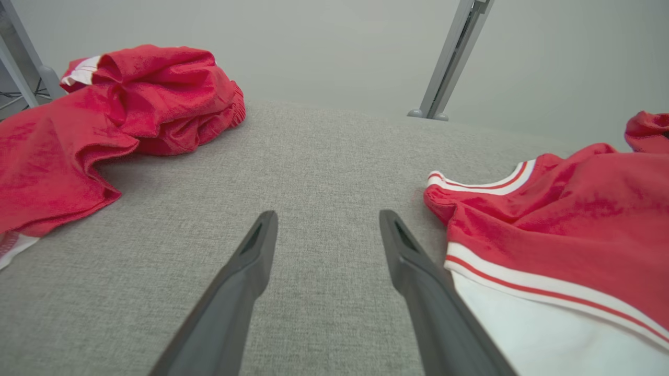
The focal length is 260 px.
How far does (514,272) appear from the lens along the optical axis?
0.521 feet

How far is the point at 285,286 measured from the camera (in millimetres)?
146

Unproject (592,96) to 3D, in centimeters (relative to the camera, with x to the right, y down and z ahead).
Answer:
(67.0, -26.9, 63.5)

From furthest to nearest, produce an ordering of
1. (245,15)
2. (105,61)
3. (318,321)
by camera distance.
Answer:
(245,15) > (105,61) > (318,321)

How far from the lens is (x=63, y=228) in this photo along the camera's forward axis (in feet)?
0.52

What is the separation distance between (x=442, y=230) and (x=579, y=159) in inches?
5.61

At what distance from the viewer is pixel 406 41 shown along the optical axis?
1.866 feet

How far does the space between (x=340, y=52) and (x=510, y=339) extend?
62.1 centimetres

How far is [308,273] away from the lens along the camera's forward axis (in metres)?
0.15

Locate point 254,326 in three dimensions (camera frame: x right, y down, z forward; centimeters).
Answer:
(-4.1, 6.5, 13.0)

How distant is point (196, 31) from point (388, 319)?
0.70 meters

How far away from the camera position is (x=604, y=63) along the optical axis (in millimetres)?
579

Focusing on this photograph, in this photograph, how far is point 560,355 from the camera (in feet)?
0.42

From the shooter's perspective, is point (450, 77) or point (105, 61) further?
point (450, 77)

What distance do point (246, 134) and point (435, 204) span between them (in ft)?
0.62

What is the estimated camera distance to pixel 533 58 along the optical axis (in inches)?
22.88

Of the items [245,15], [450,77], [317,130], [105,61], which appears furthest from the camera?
[450,77]

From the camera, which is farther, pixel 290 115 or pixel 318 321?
pixel 290 115

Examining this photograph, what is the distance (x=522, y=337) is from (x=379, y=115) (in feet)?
0.94

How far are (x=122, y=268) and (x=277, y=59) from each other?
0.59 m

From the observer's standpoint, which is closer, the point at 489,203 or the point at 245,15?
the point at 489,203

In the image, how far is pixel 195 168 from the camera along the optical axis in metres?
0.21

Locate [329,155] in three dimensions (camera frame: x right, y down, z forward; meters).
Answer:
(-0.006, -0.042, 0.244)
